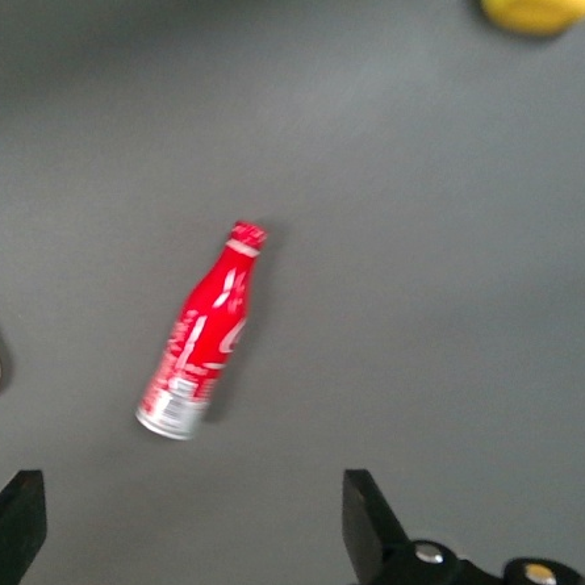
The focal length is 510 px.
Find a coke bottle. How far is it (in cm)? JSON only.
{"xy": [212, 317], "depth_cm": 39.6}
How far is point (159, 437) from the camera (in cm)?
46.3
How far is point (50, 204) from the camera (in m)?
0.435
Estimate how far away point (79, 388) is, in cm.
45.8
